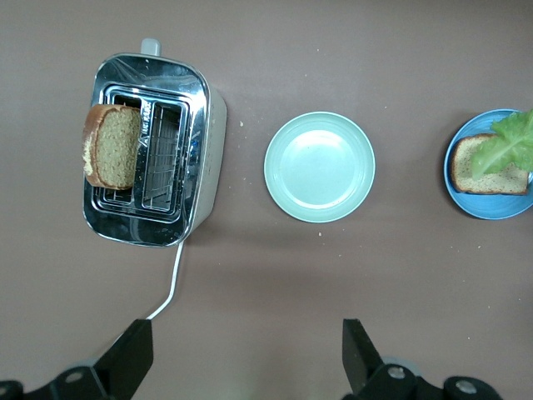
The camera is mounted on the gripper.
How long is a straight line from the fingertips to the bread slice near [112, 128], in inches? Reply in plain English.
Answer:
The bread slice near [112, 128] sits 12.7 inches from the gripper's fingertips.
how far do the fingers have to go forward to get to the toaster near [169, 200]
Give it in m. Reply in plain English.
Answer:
To be level with the toaster near [169, 200], the gripper must still advance 0.278 metres.
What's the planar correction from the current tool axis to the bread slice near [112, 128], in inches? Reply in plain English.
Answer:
The in-plane displacement from the gripper axis to the bread slice near [112, 128] amounts to 7.1 inches left and 5.2 inches up.
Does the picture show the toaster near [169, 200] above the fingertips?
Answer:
Yes.
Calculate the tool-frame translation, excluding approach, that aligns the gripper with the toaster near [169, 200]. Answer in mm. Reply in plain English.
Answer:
To center the toaster near [169, 200] on the tool axis, the gripper moves 125 millimetres left and 42 millimetres up.
